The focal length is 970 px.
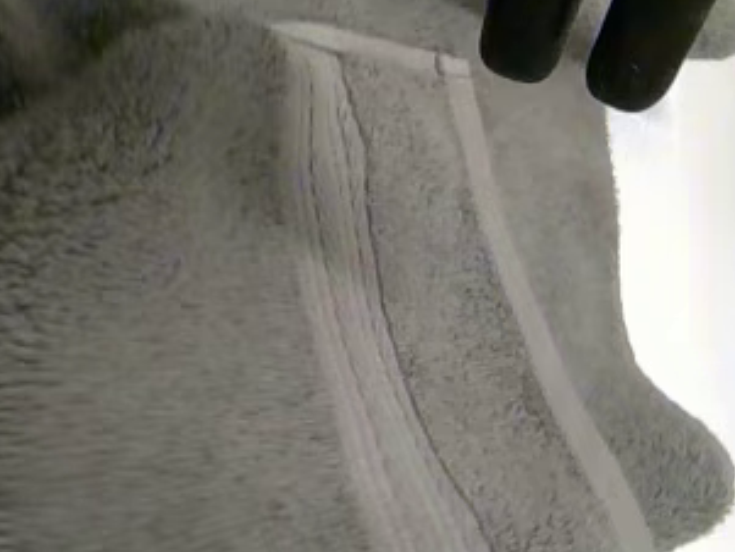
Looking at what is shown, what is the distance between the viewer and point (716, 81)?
0.619m

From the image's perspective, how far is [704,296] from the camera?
1.721 feet

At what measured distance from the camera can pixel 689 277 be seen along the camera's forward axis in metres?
0.514

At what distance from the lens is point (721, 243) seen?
0.561 metres

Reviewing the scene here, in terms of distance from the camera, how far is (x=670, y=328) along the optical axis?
1.576 feet
